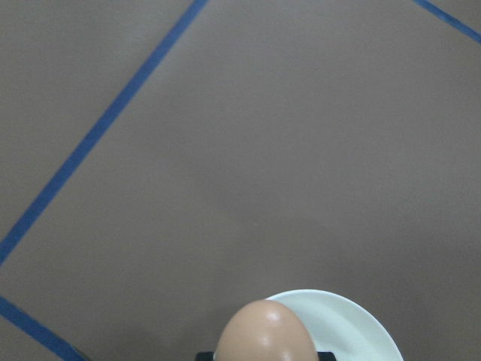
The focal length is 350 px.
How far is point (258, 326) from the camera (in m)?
0.146
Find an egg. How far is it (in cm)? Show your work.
Position in the image: (264, 331)
Edges: (223, 330), (307, 330)
Apparent span = 307 − 223 = 84 px
True span ≈ 3.7 cm
Depth = focal length × true span ÷ apparent span = 350 × 3.7 ÷ 84 = 15.4 cm
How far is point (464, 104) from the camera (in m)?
0.295
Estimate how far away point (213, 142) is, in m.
0.258
